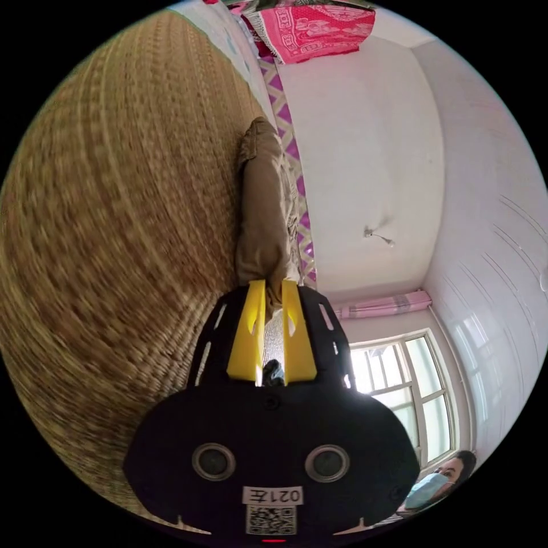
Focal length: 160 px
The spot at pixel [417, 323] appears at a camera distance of 2.30 metres.
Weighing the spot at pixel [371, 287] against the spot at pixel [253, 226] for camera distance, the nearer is the spot at pixel [253, 226].
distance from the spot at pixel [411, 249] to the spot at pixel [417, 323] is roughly 1.43 metres
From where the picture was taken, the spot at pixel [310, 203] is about 2.02 metres away.
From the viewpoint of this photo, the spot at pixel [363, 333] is 2.55 metres away.
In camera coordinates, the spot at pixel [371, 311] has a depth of 2.65 metres.
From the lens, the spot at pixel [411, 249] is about 2.20 metres away.
